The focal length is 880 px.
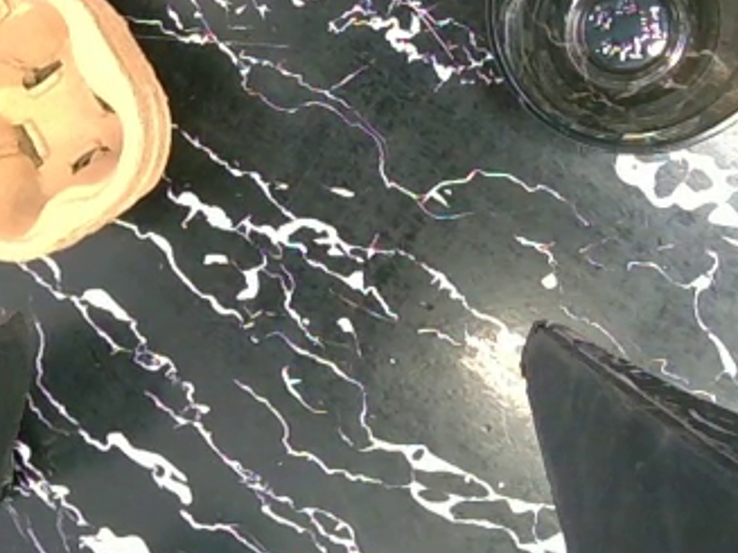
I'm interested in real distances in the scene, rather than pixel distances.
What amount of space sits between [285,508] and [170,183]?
163mm

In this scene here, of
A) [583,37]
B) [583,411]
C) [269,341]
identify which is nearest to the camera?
[583,411]

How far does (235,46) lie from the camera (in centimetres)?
38.8

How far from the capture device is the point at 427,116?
1.227ft

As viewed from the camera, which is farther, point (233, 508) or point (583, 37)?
point (233, 508)

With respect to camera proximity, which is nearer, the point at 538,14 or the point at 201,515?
the point at 538,14

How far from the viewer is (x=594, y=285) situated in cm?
37.1

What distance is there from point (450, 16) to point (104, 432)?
26.1cm

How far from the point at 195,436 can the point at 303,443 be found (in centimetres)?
5.5

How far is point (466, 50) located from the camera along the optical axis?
1.200 ft

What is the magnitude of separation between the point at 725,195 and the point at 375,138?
5.54 inches

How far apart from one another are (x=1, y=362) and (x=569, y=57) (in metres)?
0.281

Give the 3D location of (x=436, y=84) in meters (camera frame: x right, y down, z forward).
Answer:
(0.028, -0.081, 0.371)

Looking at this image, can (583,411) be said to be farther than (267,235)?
No

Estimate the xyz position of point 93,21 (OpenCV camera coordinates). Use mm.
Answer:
(-108, -100, 332)

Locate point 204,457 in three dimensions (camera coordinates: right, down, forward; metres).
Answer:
(-0.080, 0.087, 0.427)

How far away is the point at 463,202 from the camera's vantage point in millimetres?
377

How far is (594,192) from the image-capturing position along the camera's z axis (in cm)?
36.4

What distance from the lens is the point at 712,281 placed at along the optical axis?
1.182 ft

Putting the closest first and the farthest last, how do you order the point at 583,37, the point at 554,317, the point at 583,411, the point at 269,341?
the point at 583,411
the point at 583,37
the point at 554,317
the point at 269,341

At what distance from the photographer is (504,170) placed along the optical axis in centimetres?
37.1

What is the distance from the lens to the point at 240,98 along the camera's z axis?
392 millimetres

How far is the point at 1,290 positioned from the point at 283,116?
178 mm
